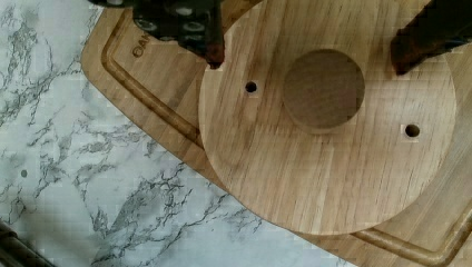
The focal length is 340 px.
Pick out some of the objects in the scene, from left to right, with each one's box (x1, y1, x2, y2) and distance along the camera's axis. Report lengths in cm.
1. wooden cutting board: [81, 0, 472, 267], 24.1 cm
2. round wooden lid: [199, 0, 456, 235], 13.0 cm

